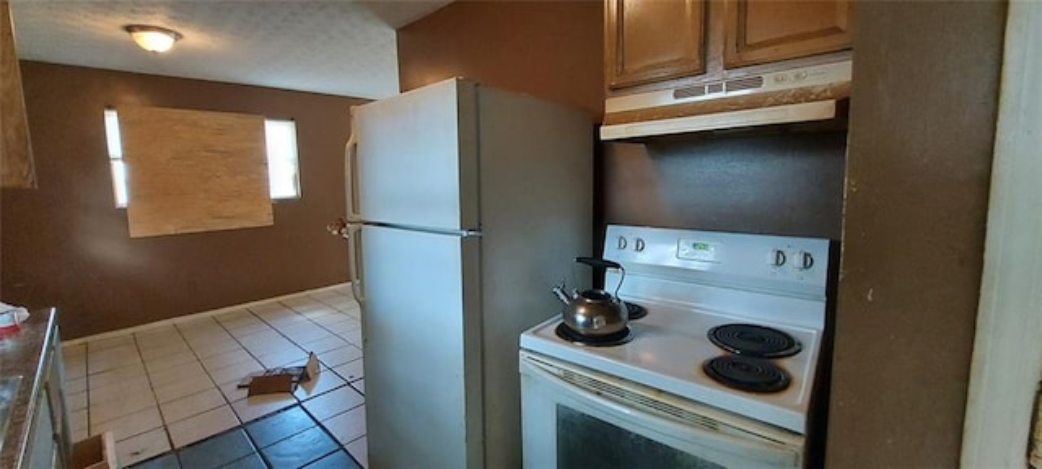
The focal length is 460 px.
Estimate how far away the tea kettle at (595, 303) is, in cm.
134.1
